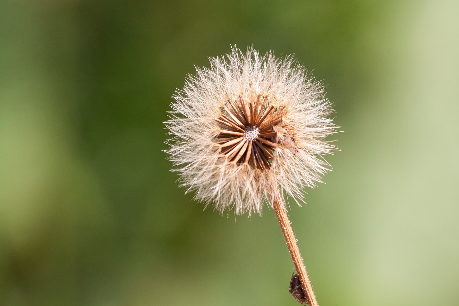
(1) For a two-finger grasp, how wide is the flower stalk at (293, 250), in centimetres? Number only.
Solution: 0.1
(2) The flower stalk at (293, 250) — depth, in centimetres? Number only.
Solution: 4.5
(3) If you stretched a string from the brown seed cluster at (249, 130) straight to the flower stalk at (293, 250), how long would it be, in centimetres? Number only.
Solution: 1.6
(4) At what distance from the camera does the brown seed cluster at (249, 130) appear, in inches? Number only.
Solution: 2.0
